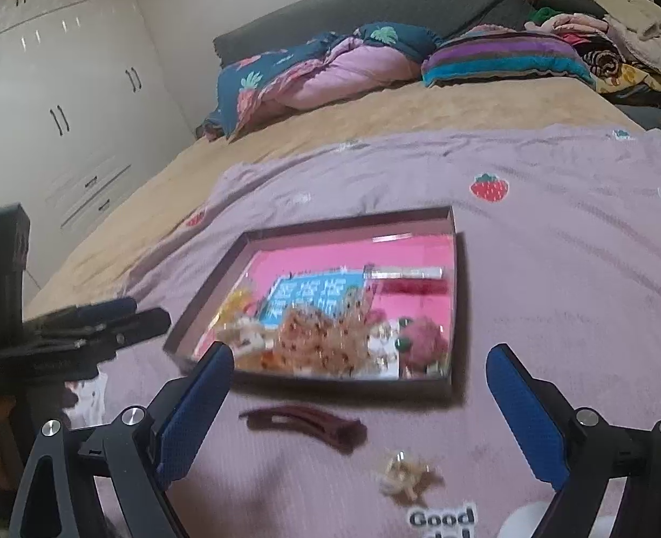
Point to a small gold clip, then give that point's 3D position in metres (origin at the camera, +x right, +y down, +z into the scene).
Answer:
(409, 478), at (0.047, 0.134, 0.176)

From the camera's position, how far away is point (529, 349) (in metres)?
0.229

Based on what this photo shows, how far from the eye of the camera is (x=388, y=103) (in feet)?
3.237

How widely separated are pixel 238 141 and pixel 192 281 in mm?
998

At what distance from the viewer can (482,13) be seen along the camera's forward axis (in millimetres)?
1305

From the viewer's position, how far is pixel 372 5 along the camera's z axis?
150.6cm

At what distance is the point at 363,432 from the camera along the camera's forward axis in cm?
23.5

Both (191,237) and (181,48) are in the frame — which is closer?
(191,237)

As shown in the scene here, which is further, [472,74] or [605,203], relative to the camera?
[472,74]

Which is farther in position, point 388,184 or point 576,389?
point 388,184

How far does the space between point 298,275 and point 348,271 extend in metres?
0.068

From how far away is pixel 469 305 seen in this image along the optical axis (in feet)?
0.950

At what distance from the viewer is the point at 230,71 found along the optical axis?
1.297m

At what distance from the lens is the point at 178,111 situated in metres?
2.552

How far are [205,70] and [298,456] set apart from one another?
2886mm

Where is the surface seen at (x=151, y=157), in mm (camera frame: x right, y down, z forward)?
(-1497, -892, 2349)

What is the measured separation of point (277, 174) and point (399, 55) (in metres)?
0.814

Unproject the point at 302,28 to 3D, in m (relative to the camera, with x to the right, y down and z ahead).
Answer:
(-0.212, -1.526, 1.714)
